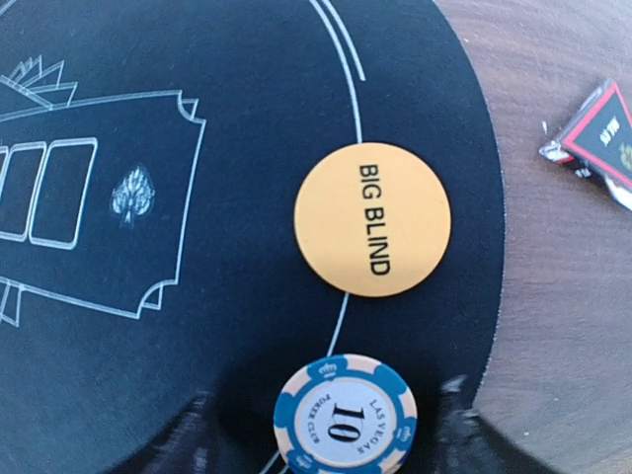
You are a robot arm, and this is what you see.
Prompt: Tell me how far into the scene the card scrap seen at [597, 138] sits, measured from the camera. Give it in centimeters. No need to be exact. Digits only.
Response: 10

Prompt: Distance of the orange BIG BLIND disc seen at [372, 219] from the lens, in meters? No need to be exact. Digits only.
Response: 0.10

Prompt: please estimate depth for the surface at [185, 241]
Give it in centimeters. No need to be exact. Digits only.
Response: 11

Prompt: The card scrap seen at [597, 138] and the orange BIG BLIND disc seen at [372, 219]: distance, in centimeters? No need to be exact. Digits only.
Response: 10

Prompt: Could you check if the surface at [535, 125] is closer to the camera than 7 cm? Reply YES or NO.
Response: NO.

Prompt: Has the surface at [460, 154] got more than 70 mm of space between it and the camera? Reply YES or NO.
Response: YES.

